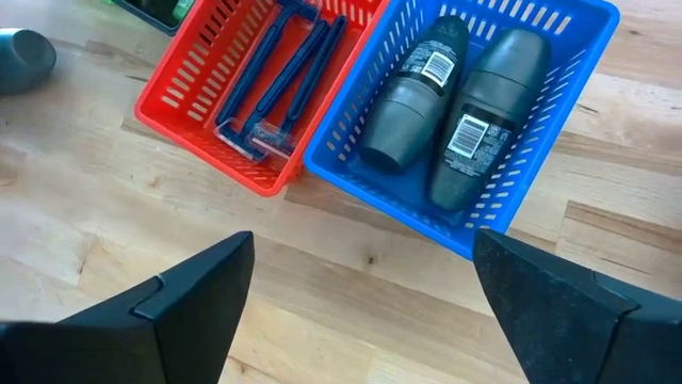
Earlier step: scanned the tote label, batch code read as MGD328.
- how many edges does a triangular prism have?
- A triangular prism has 9 edges.
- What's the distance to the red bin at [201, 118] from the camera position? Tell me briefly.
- 26.2 cm, roughly.
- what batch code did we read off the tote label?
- The batch code was MGD328.
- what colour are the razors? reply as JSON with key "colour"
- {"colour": "blue"}
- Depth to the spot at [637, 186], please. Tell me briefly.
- I'd say 21.9 cm.
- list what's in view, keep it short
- plastic baskets, razors, dark bottles, gripper fingers, wooden surface
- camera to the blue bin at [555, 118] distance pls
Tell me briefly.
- Looks like 17.5 cm.
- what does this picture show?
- A robot gripper's view of a wooden surface with plastic baskets holding toiletries such as razors and dark bottles.
